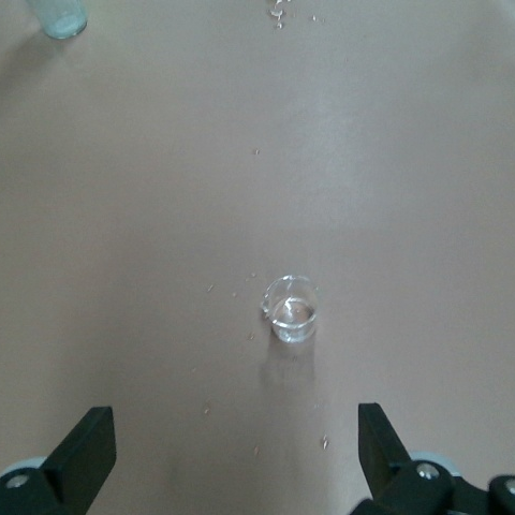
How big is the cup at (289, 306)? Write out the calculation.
Actual size ≈ 7.1 cm
Edge pixels: (289, 276), (289, 342)
Apparent size = 342 - 276 = 66 px
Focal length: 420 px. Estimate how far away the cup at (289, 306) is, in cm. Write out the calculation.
Distance from the camera = focal length * actual size / apparent size = 420 * 7.1 / 66 = 45.2 cm
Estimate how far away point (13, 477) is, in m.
0.10
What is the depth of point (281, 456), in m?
0.36
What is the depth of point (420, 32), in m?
0.60
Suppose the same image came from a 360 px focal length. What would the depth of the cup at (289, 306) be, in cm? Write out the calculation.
Distance from the camera = focal length * actual size / apparent size = 360 * 7.1 / 66 = 38.7 cm
